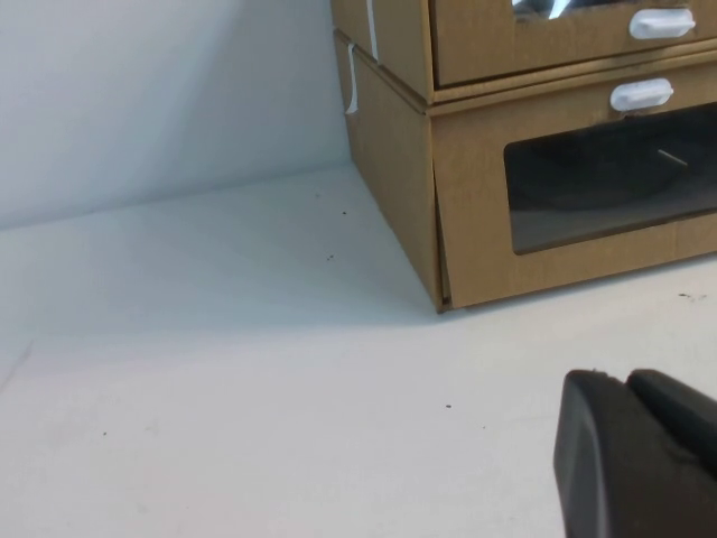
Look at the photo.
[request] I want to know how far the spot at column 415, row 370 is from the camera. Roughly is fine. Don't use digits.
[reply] sixteen inches
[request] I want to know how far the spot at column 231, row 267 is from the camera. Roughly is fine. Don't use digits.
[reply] twenty-two inches
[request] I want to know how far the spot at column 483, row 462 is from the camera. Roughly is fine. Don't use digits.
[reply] thirteen inches
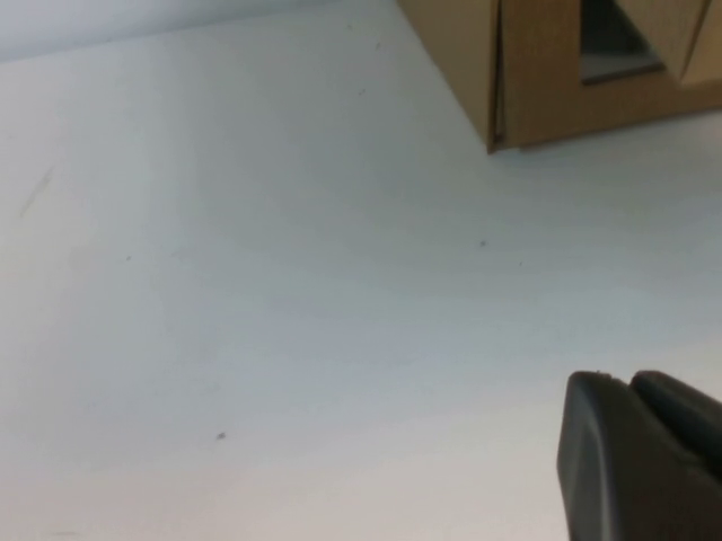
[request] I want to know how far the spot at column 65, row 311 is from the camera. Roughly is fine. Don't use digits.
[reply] fourteen inches
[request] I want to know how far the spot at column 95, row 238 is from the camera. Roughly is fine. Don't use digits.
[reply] sixteen inches
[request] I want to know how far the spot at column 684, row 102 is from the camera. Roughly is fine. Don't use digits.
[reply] seventeen inches
